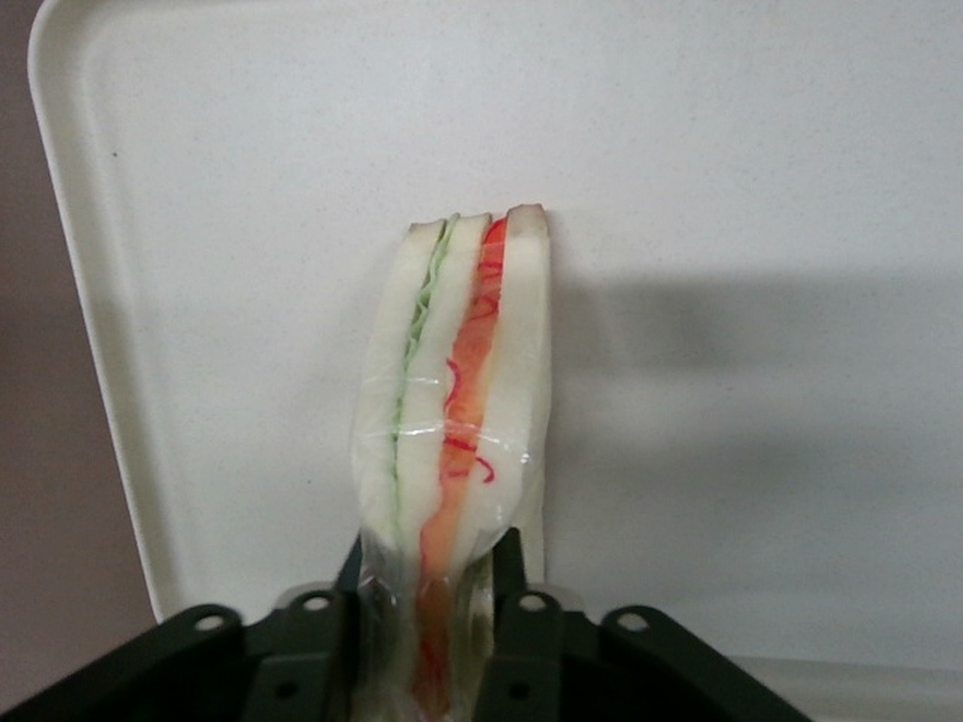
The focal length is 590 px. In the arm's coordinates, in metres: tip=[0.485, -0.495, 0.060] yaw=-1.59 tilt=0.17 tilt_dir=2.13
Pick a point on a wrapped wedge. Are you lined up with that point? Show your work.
Wrapped wedge: at (452, 436)
Where the gripper would land: (442, 555)
Gap right in the image: about 0.005 m
Gap up in the image: about 0.041 m
Image right, in the arm's axes = (cos(yaw), sin(yaw)) = (cos(-1.59), sin(-1.59)) = (-0.019, -1.000)
Image up, in the arm's axes = (-sin(yaw), cos(yaw)) = (1.000, -0.019)
Move = gap right * image right + gap up * image up = 0.005 * (-0.019, -1.000) + 0.041 * (1.000, -0.019) = (0.041, -0.006) m
Target = tip + move = (0.485, -0.495) + (0.041, -0.006) = (0.526, -0.501) m
Distance to move = sqrt(0.041^2 + (-0.006)^2) = 0.041 m
Lined up (within 0.02 m)? 0.041 >= 0.02, so no
